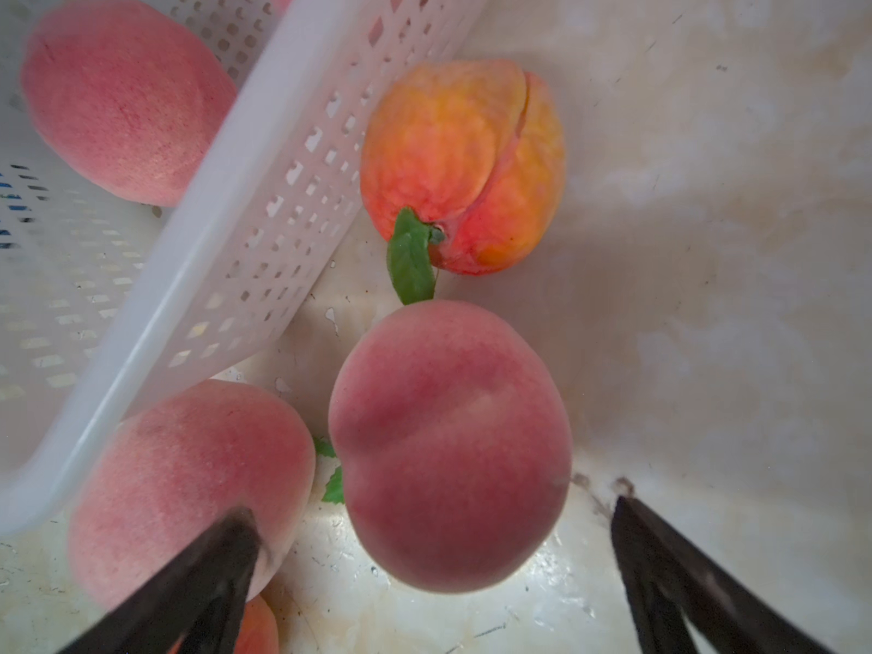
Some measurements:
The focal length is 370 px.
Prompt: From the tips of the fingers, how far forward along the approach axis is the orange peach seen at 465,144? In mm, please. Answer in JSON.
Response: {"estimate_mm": 53}

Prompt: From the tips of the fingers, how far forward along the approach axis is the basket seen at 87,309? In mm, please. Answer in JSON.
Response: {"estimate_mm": 72}

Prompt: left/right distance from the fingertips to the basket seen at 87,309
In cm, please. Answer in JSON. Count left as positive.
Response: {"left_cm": 14.3}

